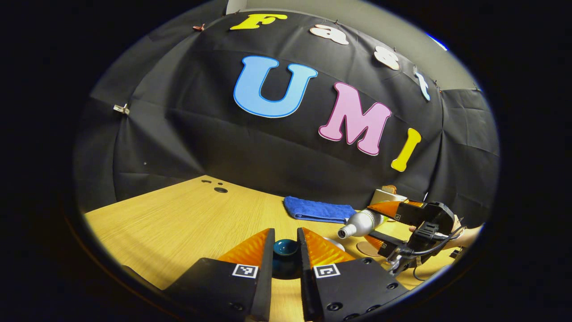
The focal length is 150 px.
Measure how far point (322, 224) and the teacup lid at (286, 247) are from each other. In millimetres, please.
376 mm
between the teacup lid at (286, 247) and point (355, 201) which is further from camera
Point (355, 201)
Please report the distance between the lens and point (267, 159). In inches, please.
24.8 in
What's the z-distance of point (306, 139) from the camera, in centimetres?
61.7 cm
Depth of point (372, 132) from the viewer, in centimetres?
63.0 cm
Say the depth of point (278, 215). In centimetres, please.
43.8 cm
